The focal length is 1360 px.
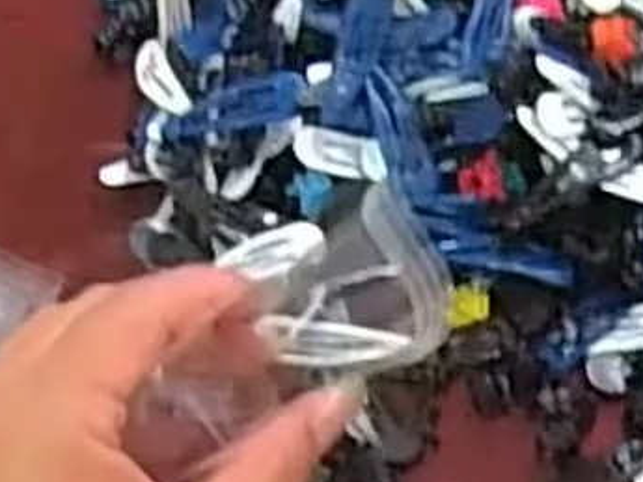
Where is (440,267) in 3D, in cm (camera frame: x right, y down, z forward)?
(3.4, 0.7, 39.0)

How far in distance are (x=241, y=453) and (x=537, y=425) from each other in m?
0.100

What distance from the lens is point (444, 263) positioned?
0.391 metres

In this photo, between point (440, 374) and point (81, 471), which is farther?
point (440, 374)

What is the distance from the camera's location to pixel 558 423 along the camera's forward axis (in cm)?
37.5

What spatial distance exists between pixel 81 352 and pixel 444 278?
0.123 metres

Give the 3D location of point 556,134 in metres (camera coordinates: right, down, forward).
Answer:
(0.067, -0.030, 0.384)

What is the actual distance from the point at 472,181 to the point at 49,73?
15.5 centimetres

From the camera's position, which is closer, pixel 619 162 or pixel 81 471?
pixel 81 471

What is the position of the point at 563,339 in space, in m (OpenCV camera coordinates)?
(0.069, 0.028, 0.381)

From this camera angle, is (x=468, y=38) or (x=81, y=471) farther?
(x=468, y=38)

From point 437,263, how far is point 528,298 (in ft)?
0.092

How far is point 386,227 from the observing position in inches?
15.59

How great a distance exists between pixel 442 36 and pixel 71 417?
0.169 meters

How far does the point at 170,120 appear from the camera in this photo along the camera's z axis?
41.9 centimetres

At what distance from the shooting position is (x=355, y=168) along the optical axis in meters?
0.398

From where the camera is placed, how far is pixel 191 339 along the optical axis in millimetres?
316

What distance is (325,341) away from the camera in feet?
1.270

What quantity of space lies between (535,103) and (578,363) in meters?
0.075

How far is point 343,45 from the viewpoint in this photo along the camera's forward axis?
1.319 ft

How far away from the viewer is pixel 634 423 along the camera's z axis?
14.63 inches
